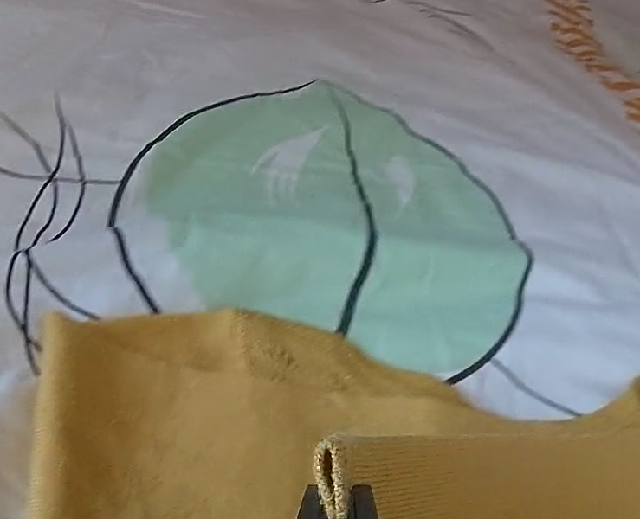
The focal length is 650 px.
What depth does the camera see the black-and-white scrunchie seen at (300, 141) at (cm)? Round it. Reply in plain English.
I can't tell, because I don't see any black-and-white scrunchie.

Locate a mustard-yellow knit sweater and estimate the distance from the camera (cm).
(193, 436), 22 cm

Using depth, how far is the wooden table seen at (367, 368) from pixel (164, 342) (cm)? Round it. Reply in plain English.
I don't see any wooden table in this image.

